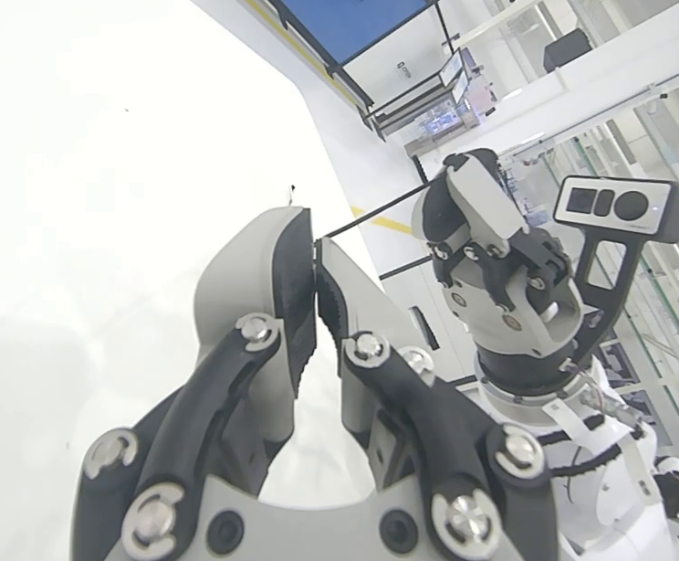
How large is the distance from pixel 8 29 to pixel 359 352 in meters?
0.291

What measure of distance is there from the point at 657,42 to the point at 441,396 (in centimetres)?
345.2

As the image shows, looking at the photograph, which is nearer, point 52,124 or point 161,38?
point 52,124

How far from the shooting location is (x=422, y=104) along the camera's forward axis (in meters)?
3.440

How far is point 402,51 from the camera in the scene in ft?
10.038

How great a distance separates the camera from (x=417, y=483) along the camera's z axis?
0.073 metres

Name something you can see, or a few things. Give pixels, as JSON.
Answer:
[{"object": "thin black zip tie", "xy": [374, 214]}]

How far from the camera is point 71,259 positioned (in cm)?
21.5

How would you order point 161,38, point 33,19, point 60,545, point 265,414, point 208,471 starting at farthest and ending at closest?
point 161,38
point 33,19
point 60,545
point 265,414
point 208,471

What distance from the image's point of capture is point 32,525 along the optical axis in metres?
0.174

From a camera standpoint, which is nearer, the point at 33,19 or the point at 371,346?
the point at 371,346

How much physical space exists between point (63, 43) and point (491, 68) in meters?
4.367

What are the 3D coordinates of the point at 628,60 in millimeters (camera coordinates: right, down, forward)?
(1852, -1440, 2586)

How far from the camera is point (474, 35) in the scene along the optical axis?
364.0 centimetres

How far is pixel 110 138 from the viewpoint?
0.859 feet

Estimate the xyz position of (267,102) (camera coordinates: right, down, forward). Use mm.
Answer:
(-104, -258, 539)

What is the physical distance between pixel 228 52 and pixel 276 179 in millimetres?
181

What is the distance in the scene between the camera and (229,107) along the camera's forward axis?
0.431 m
